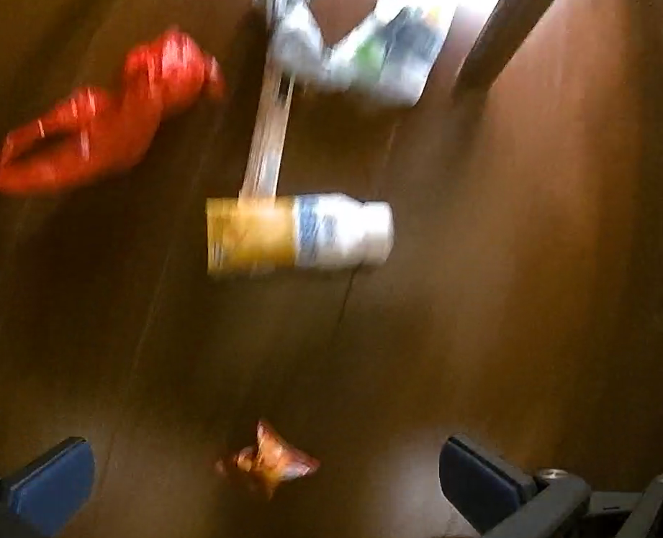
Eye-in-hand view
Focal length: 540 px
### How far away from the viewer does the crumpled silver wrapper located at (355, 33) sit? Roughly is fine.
around 44 cm

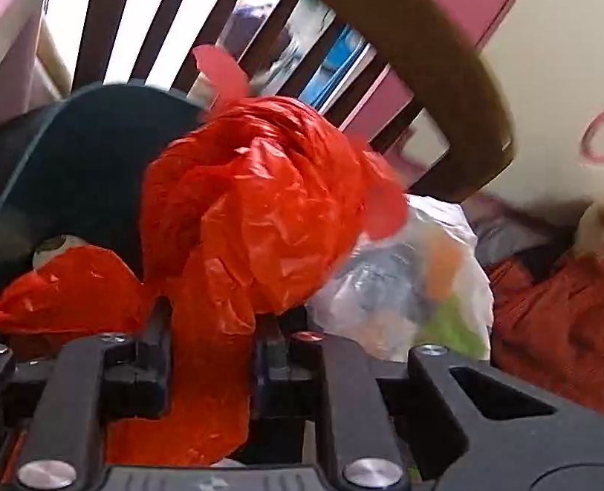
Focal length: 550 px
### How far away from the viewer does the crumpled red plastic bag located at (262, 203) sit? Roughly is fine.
around 12 cm

